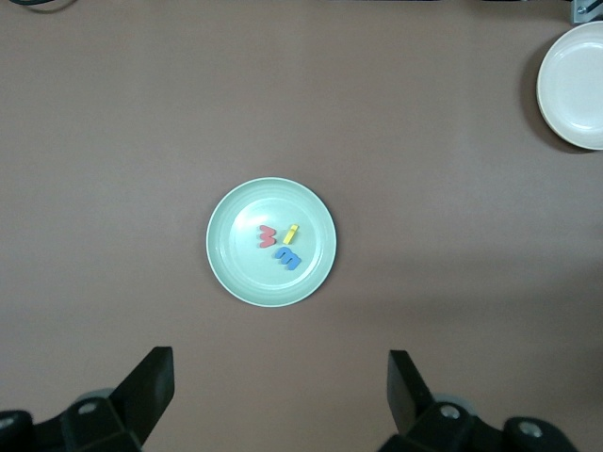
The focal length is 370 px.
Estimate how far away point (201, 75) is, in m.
0.581
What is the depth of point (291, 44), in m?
0.582
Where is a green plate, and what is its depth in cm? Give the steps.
Location: (267, 273)
Edge pixels: (206, 242), (335, 242)
Apparent size = 335 − 206 = 129 px
Real size ≈ 19.9 cm
Distance = focal length × real size / apparent size = 370 × 19.9 / 129 = 57.1 cm
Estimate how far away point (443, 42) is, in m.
0.585
